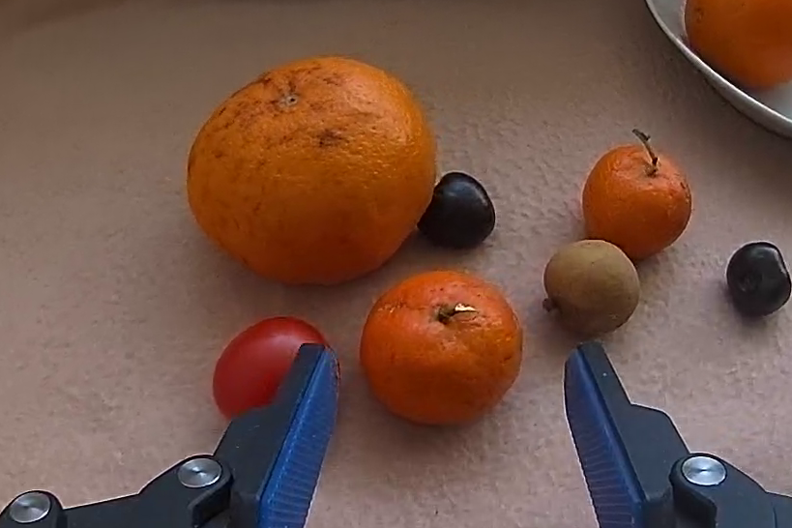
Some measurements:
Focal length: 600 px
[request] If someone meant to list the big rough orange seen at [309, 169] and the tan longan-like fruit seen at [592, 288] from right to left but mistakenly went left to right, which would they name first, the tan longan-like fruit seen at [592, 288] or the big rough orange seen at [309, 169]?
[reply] the big rough orange
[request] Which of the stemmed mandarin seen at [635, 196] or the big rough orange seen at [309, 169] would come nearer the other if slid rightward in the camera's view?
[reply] the big rough orange
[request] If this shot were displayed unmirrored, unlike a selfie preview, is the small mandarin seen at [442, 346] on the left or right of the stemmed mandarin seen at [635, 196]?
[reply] left
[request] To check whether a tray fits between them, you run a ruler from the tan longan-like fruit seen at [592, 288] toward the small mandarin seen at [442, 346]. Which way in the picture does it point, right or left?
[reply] left
